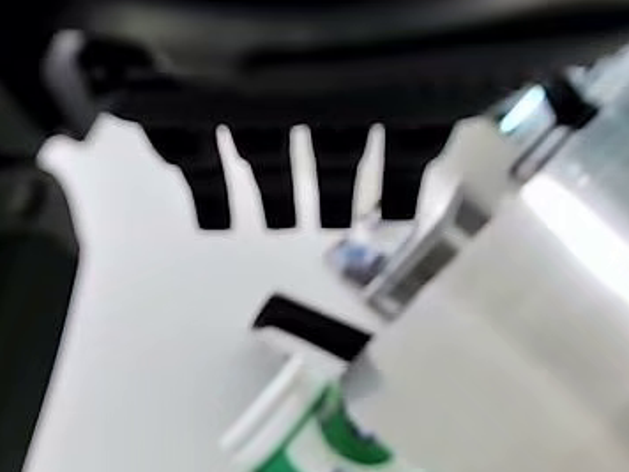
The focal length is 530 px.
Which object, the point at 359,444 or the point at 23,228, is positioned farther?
the point at 359,444

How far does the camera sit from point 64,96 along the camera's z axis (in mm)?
69

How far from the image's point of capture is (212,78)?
0.064m

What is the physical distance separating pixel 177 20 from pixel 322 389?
8.64 inches

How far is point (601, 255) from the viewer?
0.273 meters

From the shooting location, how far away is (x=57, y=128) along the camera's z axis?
0.073 meters

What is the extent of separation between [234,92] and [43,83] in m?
0.023

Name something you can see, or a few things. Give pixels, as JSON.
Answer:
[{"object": "can", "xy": [331, 467]}]

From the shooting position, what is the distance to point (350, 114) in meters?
0.075

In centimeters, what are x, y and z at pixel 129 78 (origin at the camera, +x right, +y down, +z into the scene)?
(-2.3, -2.0, 6.8)

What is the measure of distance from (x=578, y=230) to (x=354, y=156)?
270 millimetres

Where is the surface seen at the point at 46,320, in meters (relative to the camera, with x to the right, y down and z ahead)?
(-0.036, 0.011, 0.072)

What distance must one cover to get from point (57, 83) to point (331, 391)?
0.210 meters

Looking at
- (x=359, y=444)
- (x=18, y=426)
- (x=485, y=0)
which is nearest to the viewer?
(x=485, y=0)

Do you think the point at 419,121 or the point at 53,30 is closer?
the point at 53,30

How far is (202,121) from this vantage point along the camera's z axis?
0.078 meters

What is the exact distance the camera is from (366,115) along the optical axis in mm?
76

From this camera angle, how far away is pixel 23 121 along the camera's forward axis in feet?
0.222
